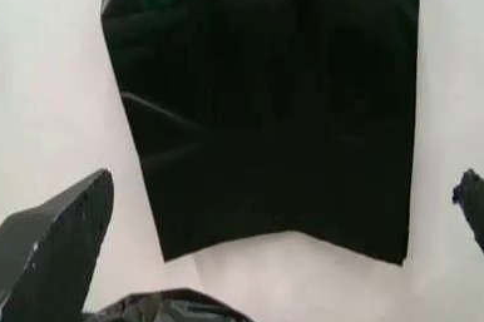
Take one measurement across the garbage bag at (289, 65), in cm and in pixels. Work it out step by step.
Real size ≈ 29.8 cm
Endpoints: (113, 63), (415, 68)
Size in pixels = sqrt((415 - 113)^2 + (68 - 63)^2) = 302 px
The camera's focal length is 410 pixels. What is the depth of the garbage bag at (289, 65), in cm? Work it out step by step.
Depth = focal length * real size / size in pixels = 410 * 29.8 / 302 = 40.5 cm
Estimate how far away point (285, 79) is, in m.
0.42
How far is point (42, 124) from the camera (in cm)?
55.1
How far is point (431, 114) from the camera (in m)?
0.43
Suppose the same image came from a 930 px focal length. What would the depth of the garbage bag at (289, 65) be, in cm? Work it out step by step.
Depth = focal length * real size / size in pixels = 930 * 29.8 / 302 = 91.8 cm
